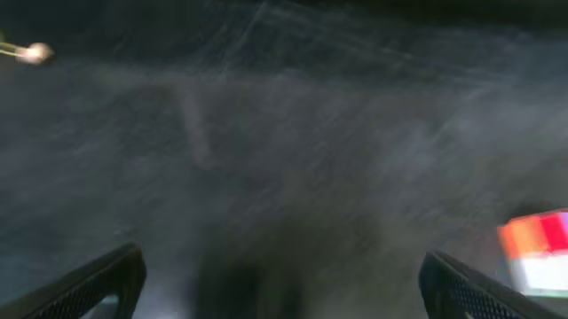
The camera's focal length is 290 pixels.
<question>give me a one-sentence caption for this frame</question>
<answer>A blurry close-up of a gripper over a dark, scuffed surface.</answer>
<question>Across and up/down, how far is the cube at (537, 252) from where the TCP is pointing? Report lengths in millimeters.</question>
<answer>187mm to the right, then 86mm down</answer>
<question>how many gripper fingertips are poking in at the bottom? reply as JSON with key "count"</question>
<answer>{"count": 2}</answer>
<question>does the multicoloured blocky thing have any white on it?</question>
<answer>Yes, it has a white part.</answer>
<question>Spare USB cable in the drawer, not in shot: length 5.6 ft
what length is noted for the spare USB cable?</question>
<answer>The spare USB cable is noted as 5.6 ft long.</answer>
